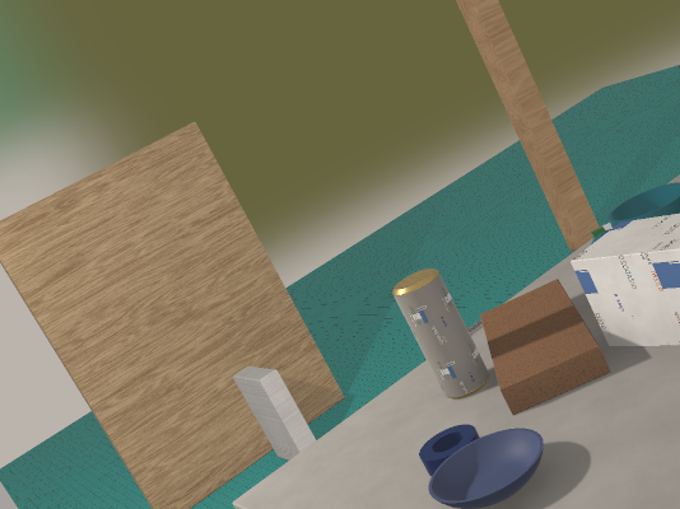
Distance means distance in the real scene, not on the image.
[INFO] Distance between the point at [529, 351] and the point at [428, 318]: 0.11 m
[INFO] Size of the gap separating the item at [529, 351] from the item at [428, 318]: 0.01 m
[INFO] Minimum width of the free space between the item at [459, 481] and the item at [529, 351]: 0.07 m
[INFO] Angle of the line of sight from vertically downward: 80 degrees
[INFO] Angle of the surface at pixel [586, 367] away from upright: 0 degrees
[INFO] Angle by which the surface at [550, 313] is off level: 0 degrees
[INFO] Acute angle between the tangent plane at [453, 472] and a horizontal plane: 49 degrees
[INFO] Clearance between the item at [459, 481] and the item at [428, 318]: 0.16 m
